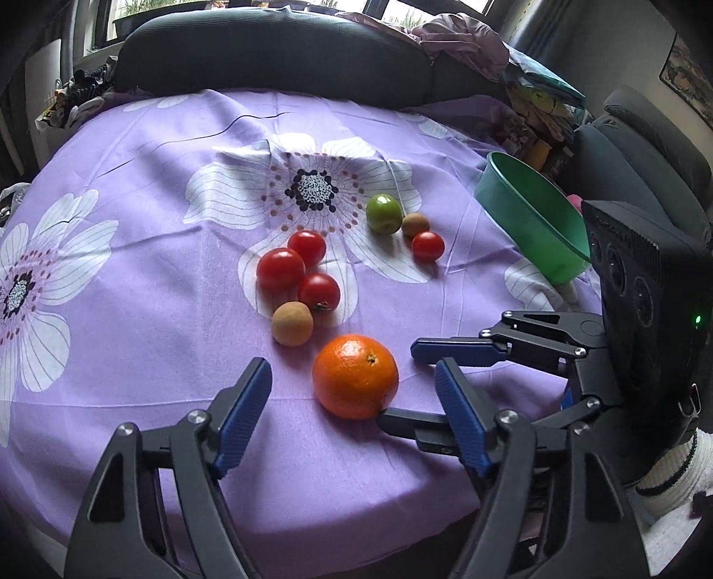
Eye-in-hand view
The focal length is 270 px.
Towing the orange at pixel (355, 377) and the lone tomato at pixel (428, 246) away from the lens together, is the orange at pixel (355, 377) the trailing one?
yes
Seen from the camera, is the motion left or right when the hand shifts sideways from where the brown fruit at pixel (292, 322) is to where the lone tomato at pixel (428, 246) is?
right
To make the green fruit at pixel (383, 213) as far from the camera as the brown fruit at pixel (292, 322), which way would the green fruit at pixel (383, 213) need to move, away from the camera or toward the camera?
toward the camera
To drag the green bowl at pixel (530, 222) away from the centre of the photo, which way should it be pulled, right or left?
right
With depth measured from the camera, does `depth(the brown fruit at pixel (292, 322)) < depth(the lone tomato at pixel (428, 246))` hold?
yes
